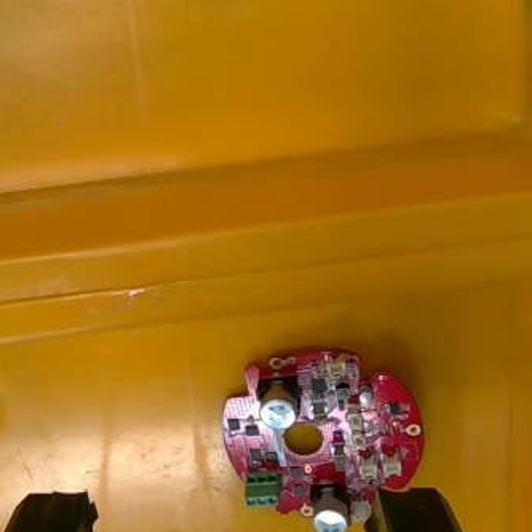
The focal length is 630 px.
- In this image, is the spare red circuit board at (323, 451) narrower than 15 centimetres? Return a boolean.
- true
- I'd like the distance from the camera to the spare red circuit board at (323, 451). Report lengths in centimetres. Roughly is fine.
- In this image, the depth of the spare red circuit board at (323, 451) is roughly 29 centimetres.
